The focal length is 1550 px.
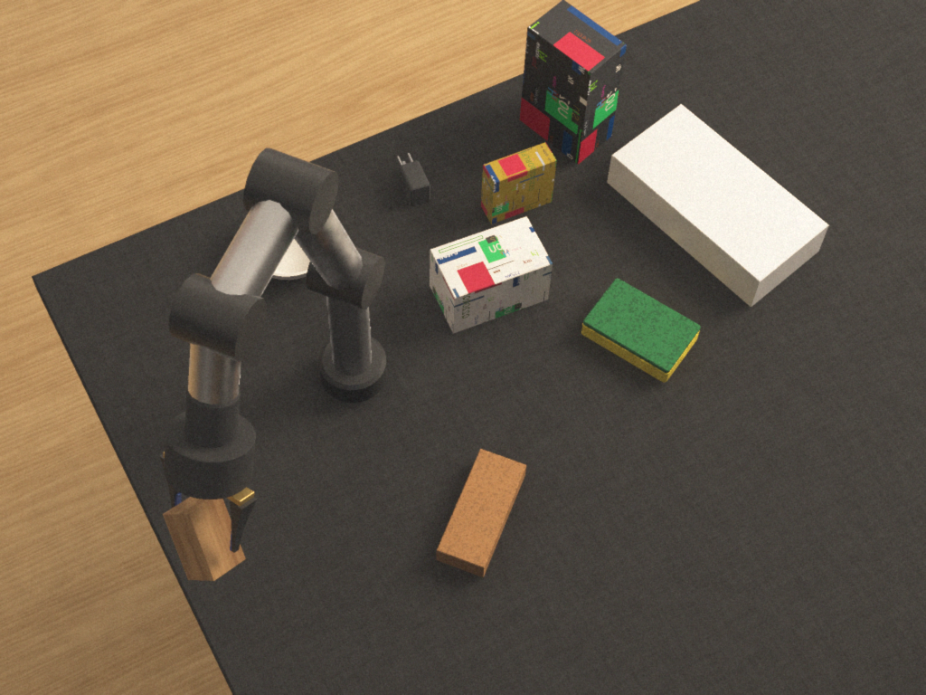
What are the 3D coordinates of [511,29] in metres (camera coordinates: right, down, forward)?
(0.097, -0.634, 3.094)

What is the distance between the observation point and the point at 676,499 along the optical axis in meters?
1.57

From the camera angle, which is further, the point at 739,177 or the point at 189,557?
the point at 739,177

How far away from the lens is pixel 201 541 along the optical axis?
1.32 m

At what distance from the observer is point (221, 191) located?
287.7 centimetres

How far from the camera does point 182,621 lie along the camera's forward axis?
2.45 metres

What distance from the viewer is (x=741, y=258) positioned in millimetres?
1661

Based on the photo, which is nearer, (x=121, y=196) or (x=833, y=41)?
(x=833, y=41)

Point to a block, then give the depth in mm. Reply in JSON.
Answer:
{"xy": [203, 537], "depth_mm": 1323}

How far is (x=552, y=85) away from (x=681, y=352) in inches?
13.18

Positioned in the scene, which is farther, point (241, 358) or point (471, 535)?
point (471, 535)

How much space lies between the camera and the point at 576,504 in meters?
1.57

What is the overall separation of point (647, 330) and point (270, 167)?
1.846ft

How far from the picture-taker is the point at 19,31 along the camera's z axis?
3.06 meters

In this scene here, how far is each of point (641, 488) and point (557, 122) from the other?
0.44 meters

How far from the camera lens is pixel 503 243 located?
1640 millimetres

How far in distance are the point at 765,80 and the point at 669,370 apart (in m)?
0.44

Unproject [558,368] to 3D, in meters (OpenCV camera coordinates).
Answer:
(0.101, 0.023, 1.647)
